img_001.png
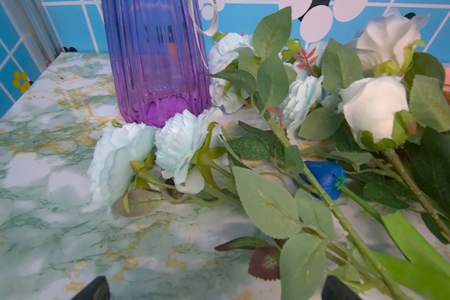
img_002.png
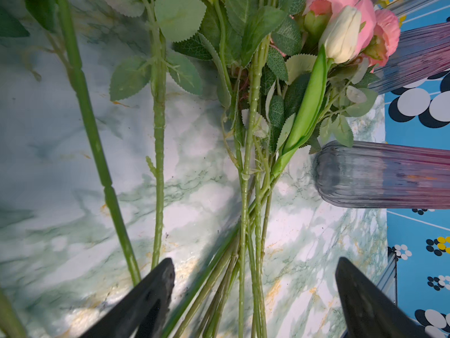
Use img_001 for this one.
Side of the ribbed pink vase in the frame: left.
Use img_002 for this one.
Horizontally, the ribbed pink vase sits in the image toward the right.
